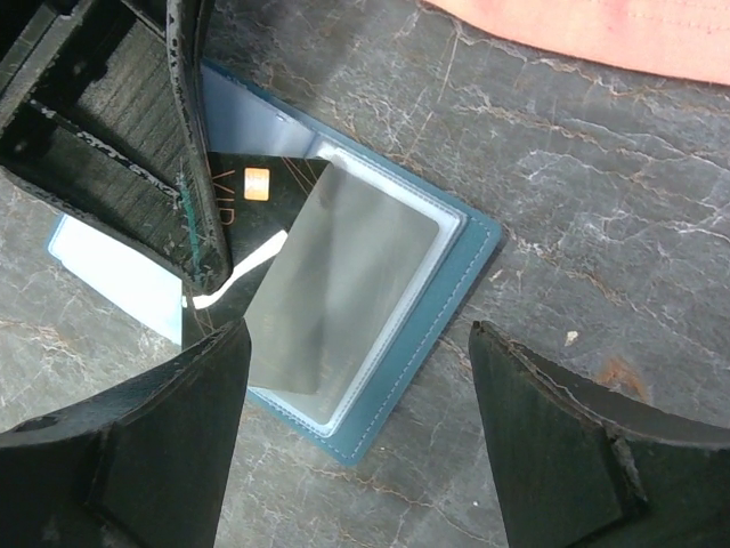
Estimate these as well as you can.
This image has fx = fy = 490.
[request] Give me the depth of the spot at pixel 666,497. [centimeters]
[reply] 5.3 cm
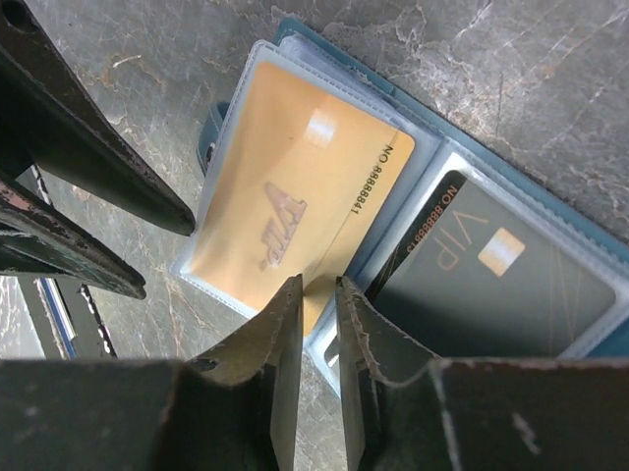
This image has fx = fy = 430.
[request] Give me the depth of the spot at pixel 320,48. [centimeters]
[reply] 15.3 cm
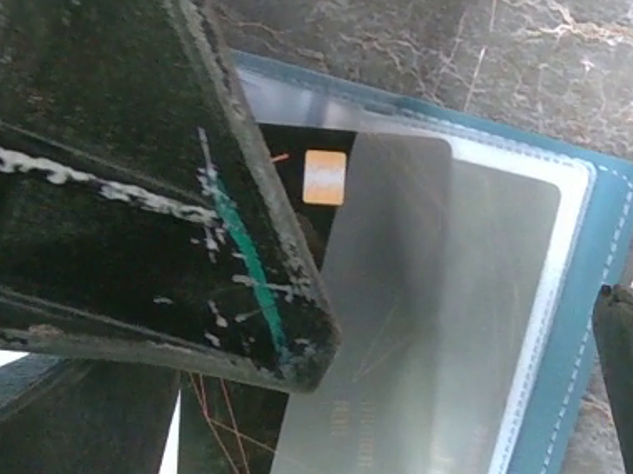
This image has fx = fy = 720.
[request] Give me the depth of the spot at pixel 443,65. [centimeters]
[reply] 16.2 cm
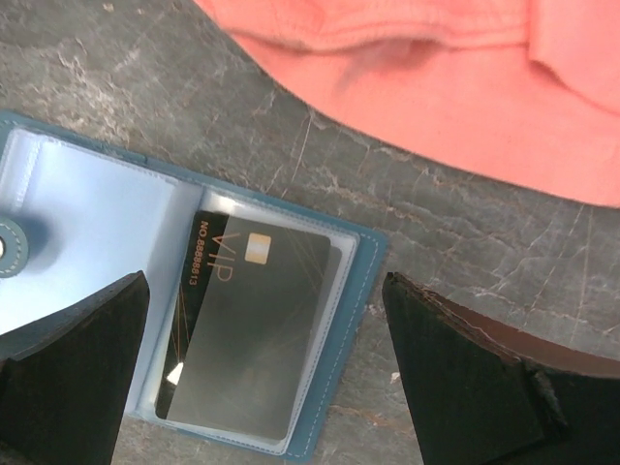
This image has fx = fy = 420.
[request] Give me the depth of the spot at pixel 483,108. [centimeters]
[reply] 17.4 cm
